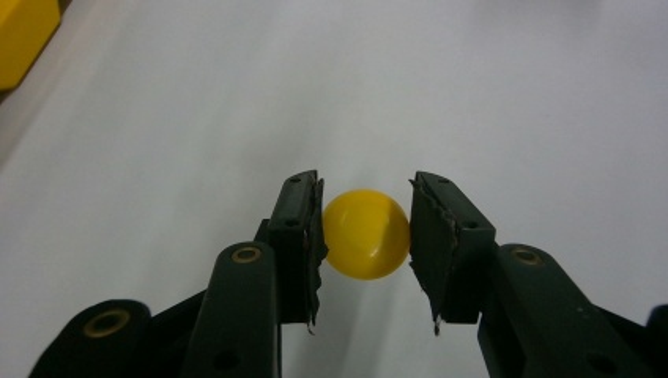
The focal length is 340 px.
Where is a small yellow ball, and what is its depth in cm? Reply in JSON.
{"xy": [366, 233], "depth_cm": 8.8}
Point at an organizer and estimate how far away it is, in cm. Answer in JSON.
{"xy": [24, 40], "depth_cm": 18.6}
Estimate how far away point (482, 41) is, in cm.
19.1
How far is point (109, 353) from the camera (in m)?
0.050
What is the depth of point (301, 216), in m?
0.076
